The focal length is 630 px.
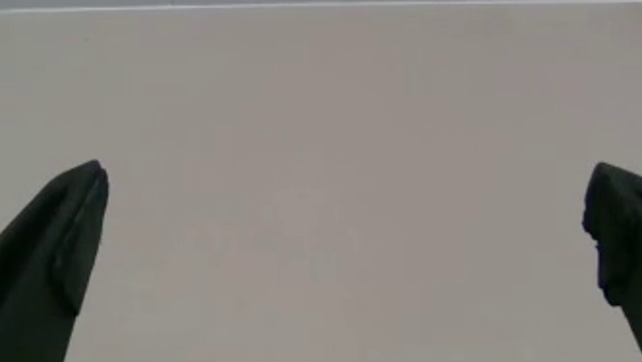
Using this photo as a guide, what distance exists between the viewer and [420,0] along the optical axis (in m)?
0.738

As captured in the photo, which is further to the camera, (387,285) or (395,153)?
(395,153)

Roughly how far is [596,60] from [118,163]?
17.25 inches

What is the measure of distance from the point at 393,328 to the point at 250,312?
0.289ft

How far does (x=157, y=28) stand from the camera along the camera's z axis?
2.189ft

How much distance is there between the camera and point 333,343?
1.225 ft

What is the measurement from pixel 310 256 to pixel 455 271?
0.095m

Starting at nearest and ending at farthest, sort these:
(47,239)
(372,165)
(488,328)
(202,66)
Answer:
(47,239) → (488,328) → (372,165) → (202,66)

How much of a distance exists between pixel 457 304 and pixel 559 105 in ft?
0.784

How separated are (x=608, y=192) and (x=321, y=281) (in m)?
0.306

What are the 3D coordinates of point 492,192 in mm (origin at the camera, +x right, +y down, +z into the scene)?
(125, 9, 466)

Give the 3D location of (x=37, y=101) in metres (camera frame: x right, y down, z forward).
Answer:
(-0.258, -0.072, 0.572)

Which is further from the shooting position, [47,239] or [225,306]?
[225,306]

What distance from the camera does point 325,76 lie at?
0.586 metres

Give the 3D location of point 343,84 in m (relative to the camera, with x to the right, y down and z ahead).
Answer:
(0.020, -0.087, 0.574)

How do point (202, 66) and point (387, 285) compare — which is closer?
point (387, 285)

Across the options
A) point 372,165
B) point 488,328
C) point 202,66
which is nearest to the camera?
point 488,328

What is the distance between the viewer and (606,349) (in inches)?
14.44

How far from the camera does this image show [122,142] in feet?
1.713

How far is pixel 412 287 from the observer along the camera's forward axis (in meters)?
0.403

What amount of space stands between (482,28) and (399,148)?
0.215m

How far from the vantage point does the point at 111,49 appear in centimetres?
63.6

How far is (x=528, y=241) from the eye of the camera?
42.9 cm
